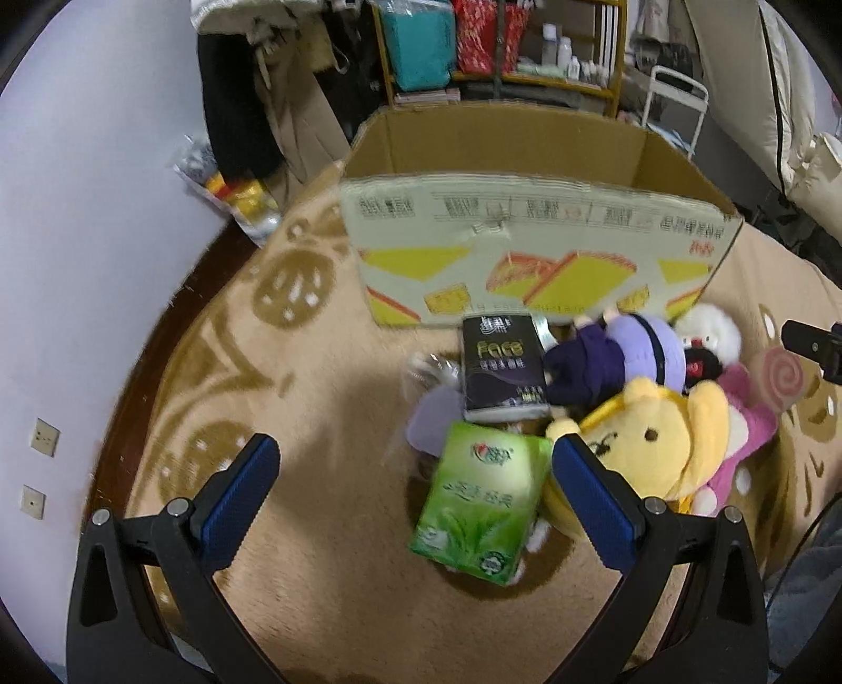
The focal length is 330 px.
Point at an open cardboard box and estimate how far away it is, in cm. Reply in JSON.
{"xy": [527, 253], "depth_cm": 16.4}
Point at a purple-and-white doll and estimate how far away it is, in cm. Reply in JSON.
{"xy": [632, 358], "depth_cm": 16.0}
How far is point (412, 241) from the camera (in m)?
0.17
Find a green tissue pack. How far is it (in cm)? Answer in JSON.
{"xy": [482, 505], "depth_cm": 13.3}
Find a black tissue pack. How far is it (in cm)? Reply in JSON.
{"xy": [503, 369], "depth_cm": 17.8}
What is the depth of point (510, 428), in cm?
18.5
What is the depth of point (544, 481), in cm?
13.1
